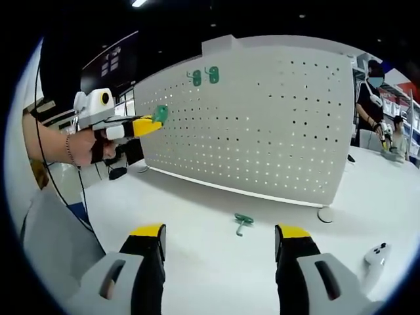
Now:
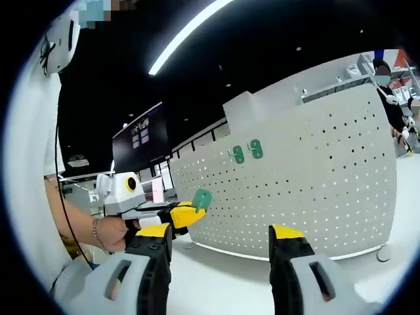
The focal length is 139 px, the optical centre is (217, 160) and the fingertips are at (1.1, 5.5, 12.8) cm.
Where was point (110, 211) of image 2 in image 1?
[83, 124]
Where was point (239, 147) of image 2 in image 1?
[199, 72]
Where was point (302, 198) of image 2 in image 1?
[258, 138]
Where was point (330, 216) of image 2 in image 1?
[282, 164]
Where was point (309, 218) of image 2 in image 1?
[262, 159]
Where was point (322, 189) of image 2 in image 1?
[278, 136]
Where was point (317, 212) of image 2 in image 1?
[271, 156]
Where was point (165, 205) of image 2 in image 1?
[129, 117]
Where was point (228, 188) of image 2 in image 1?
[183, 109]
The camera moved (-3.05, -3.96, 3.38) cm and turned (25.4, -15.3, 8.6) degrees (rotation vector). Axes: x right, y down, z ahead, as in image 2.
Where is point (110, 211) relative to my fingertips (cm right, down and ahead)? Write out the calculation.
In image 1: (83, 124)
Lens distortion: too large to triangulate
Depth by eye ≈ 16.7 cm
Right of the camera ≈ -17.8 cm
Down from the camera ≈ 8.4 cm
From the fingertips = (right, down, depth) - fingertips = (-17.8, 8.4, 16.7) - (1.1, 5.5, 12.8) = (-18.9, 2.9, 3.9) cm
Between the fingers? no
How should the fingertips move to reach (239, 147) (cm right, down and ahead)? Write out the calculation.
In image 1: (199, 72)
Lens distortion: too large to triangulate
Depth by eye ≈ 33.7 cm
Right of the camera = (x - centre x) × depth / focal length = (239 - 217) × 33.7 / 139 = 5.3 cm
Down from the camera = (y - centre y) × depth / focal length = (147 - 160) × 33.7 / 139 = -3.2 cm
From the fingertips = (right, down, depth) - fingertips = (5.3, -3.2, 33.7) - (1.1, 5.5, 12.8) = (4.2, -8.7, 20.9) cm
Between the fingers? no
